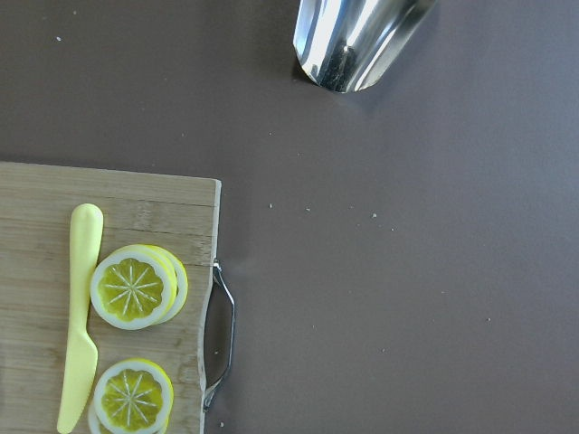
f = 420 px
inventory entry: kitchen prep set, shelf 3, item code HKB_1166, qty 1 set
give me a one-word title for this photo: citrus
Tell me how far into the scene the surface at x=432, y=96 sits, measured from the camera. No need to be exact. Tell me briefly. 321 millimeters or so.
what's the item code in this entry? the item code is HKB_1166.
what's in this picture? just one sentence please a wooden board with a metal handle holds a yellow knife and some lemon slices on a dark surface, with a shiny metal object at the top edge.
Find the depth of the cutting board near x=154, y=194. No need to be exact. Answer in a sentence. It's roughly 309 millimeters from the lens.
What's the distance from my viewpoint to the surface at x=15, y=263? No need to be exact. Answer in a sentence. The camera is 309 millimeters from the surface at x=15, y=263.
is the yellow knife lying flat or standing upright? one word flat
